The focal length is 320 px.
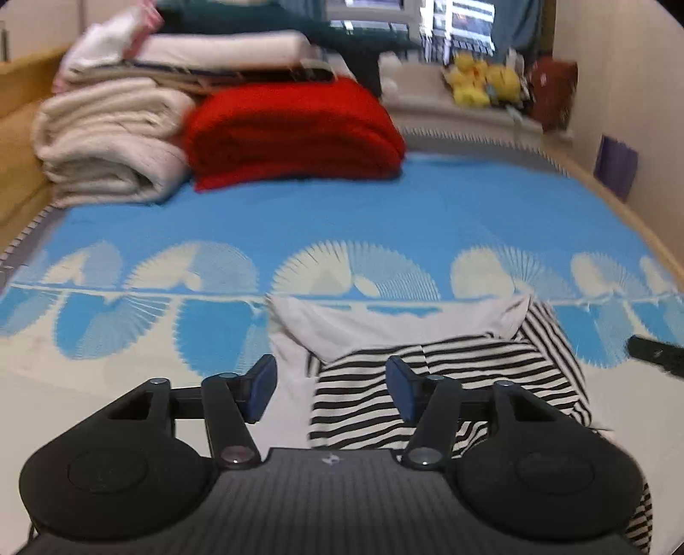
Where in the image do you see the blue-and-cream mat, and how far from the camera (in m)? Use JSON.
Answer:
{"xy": [342, 214], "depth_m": 0.691}

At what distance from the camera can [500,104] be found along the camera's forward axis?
3.719ft

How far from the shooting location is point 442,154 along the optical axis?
3.209ft

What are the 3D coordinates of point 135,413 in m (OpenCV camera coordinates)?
(-0.058, 0.037, 0.073)

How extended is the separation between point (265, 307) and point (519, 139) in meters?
1.333

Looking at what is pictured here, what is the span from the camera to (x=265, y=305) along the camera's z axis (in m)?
0.485

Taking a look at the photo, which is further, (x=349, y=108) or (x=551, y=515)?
(x=349, y=108)

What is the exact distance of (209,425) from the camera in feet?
0.228

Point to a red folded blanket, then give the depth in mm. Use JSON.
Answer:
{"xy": [295, 137], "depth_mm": 698}

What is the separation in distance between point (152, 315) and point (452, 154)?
40.36 inches

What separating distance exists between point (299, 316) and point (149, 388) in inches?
13.09

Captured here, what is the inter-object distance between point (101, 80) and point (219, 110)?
44.0 centimetres

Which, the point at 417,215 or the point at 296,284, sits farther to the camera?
the point at 417,215

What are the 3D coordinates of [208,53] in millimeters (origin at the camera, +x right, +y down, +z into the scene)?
(-341, -620, 631)

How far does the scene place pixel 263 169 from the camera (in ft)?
2.515

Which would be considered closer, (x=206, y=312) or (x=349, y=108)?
(x=206, y=312)

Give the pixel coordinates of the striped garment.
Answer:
(380,386)

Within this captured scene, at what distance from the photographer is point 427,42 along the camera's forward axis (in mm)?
1544

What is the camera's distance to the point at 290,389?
0.373m

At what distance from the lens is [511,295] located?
19.80 inches
